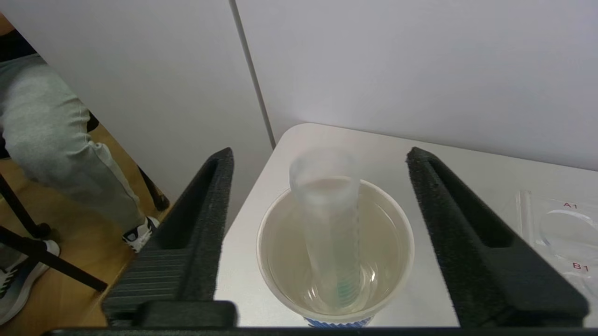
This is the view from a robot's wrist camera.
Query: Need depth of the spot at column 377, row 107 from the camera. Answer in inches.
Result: 12.1 in
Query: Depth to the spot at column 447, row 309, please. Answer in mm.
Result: 216 mm
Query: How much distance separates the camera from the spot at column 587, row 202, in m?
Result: 0.246 m
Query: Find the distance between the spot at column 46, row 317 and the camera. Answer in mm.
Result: 1027 mm
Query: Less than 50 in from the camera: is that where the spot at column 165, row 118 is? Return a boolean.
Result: true
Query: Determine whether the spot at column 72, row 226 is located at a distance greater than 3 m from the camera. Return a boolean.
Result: false
